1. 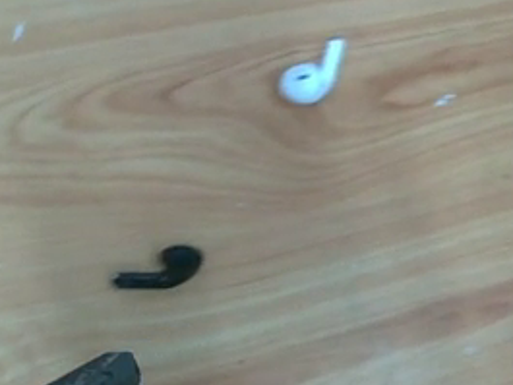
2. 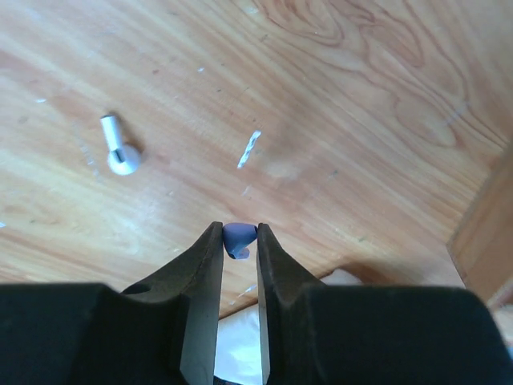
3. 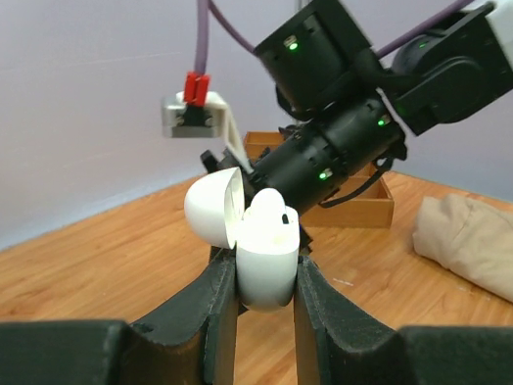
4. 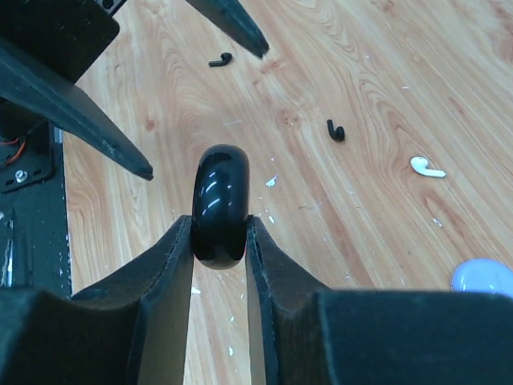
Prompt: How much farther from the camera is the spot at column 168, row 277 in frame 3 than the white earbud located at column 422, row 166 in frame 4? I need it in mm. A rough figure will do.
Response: 130

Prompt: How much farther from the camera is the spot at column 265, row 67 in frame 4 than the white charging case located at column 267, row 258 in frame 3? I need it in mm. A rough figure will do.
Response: 352

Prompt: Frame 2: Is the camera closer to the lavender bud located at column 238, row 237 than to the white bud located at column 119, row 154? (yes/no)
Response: yes

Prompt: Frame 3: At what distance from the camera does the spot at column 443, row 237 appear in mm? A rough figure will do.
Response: 487

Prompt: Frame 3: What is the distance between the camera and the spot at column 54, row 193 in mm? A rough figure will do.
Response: 632

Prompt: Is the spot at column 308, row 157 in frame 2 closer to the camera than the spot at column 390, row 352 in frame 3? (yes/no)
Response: no

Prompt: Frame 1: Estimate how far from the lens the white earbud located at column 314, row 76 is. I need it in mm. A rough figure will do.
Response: 297

